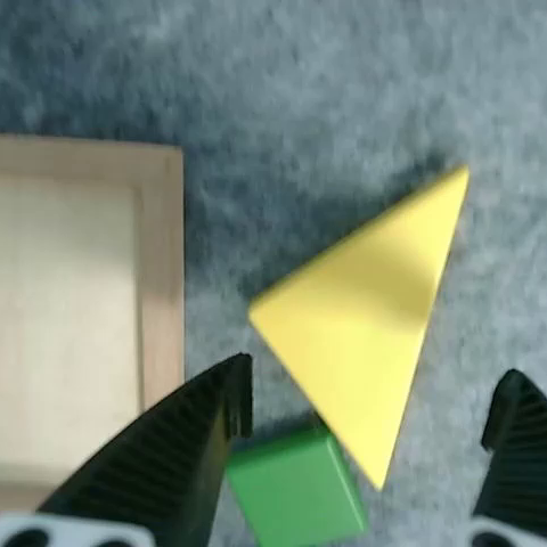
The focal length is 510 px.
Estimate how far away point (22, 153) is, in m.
0.134
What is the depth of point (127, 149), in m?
0.132
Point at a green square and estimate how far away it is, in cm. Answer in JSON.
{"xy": [298, 484], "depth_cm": 15.4}
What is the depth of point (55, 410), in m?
0.159
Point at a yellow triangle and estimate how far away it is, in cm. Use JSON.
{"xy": [364, 301], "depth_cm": 13.6}
